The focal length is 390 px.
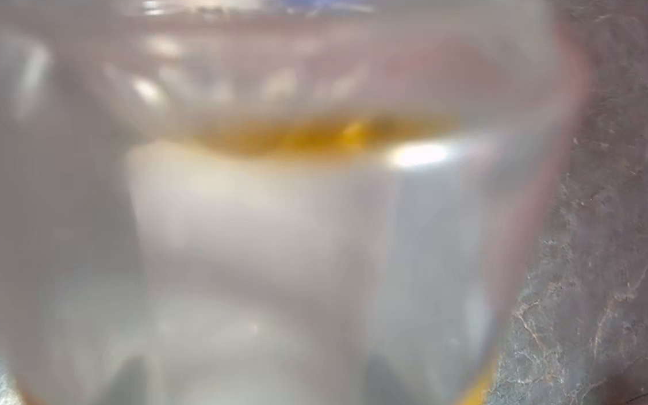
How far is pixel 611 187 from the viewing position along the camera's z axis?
536mm

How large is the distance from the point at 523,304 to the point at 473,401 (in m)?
0.102

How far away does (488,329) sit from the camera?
1.230ft

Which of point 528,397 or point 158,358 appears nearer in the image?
point 158,358

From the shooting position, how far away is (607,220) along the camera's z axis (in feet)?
1.732

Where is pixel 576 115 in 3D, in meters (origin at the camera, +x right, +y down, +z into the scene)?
(0.273, -0.093, 0.484)

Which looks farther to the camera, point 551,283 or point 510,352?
point 551,283

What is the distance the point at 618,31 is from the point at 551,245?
31.3cm

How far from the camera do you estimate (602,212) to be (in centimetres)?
52.0

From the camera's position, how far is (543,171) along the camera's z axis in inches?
17.17

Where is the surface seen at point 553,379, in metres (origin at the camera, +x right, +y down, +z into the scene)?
(0.215, 0.157, 0.440)

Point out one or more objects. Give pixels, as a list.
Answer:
- yellow-label bottle (244, 240)

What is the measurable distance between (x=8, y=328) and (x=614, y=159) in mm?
632

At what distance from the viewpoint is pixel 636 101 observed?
0.591 m

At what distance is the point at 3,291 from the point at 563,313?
487 millimetres

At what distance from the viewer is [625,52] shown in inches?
22.63

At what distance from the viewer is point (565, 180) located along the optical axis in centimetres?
46.5

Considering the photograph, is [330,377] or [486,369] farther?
[486,369]
